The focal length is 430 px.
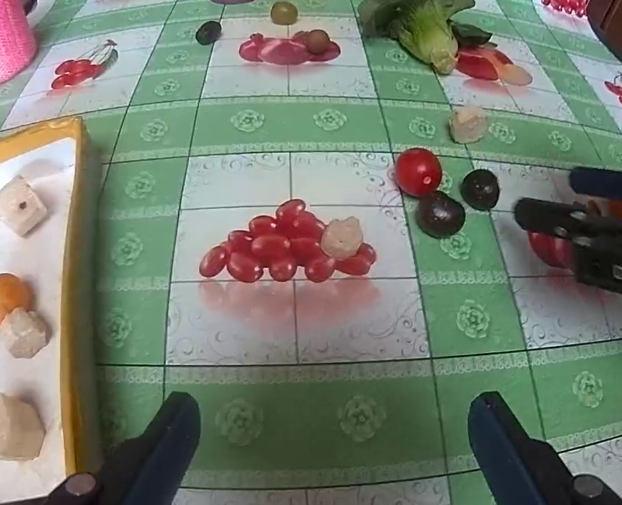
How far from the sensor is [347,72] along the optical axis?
329 mm

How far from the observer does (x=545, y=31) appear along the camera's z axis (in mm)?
418

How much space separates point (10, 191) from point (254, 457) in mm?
213

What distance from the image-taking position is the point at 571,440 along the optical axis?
0.18 m

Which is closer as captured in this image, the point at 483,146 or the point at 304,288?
the point at 304,288

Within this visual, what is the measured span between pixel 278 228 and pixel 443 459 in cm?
15.3

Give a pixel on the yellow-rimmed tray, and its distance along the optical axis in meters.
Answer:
(79, 250), 0.195 meters

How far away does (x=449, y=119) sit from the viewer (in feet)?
1.00

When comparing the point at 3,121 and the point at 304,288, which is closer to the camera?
the point at 304,288

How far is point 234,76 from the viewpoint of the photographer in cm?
32.1

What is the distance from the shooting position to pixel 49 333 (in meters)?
0.20

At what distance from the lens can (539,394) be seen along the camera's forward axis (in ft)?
0.64

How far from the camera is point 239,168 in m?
0.27

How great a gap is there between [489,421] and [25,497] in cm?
21.6

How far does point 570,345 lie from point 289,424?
0.17 metres

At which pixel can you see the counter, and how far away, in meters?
[271,125], 0.289 meters

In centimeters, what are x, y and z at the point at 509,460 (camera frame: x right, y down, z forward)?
(4.4, 4.6, 8.0)

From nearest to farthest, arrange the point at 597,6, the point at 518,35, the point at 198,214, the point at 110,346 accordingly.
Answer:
the point at 110,346, the point at 198,214, the point at 518,35, the point at 597,6

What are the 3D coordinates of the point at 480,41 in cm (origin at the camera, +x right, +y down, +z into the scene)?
(15.9, -20.7, 35.3)

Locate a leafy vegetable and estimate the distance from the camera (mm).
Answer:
[417,14], 321 mm
